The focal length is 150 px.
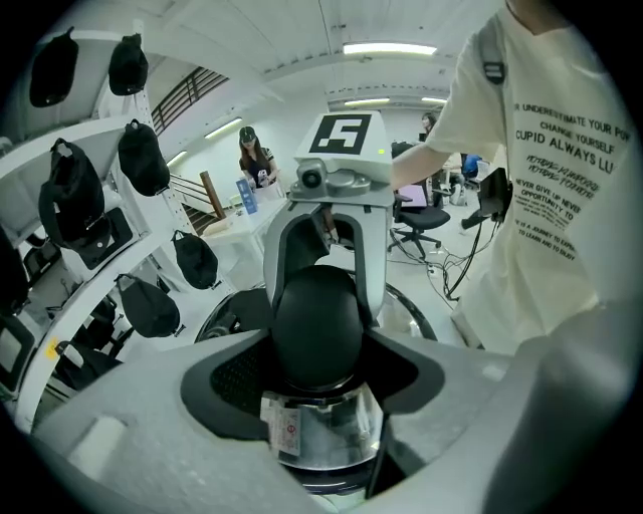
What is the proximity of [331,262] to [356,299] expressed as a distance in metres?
1.62

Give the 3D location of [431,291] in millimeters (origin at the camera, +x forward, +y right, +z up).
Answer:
(1117, 996, -314)

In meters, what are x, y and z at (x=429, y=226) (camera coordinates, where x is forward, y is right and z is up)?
(1.225, 1.061, 0.275)

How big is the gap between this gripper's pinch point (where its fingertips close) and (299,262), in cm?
7.1

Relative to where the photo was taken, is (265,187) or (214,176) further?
(214,176)

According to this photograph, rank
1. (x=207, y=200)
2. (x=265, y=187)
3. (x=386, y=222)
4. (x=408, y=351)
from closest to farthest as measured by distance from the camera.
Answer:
(x=408, y=351)
(x=386, y=222)
(x=265, y=187)
(x=207, y=200)

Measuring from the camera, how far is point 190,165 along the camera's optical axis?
335.2cm

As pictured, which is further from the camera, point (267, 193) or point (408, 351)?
point (267, 193)

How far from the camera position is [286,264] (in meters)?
0.13

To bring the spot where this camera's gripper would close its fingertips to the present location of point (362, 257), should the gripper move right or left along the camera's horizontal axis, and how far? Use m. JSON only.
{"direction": "right", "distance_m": 0.025}

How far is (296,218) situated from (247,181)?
4.314ft

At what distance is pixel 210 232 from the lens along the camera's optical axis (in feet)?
3.54

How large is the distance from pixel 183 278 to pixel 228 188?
399.4 cm

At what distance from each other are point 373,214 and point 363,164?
0.04 meters

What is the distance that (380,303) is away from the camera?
0.09m

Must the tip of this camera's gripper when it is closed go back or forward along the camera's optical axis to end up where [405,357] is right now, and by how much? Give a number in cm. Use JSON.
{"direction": "back", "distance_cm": 4.9}

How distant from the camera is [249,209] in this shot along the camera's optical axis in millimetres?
1270

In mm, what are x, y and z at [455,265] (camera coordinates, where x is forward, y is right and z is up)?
(1267, 1458, -105)

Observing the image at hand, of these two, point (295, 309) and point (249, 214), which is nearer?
point (295, 309)

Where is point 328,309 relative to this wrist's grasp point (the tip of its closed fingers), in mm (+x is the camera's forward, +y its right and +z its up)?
(-7, 0, 15)

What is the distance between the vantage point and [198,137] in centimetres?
296.3

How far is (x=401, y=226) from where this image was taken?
74.26 inches

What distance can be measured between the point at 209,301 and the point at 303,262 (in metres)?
0.75

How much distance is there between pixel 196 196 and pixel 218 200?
2.456 feet

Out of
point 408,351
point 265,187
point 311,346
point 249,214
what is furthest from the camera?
point 265,187

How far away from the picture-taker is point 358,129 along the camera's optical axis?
0.11 meters

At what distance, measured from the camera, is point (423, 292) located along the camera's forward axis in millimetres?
1131
